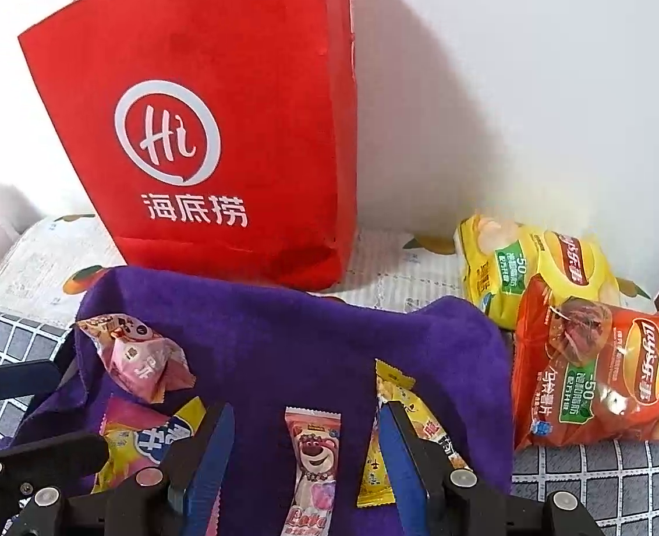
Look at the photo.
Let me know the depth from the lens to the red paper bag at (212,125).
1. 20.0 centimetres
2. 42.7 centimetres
1
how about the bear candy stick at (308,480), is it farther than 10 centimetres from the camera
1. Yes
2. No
1
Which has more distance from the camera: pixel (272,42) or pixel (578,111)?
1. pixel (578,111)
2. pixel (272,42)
1
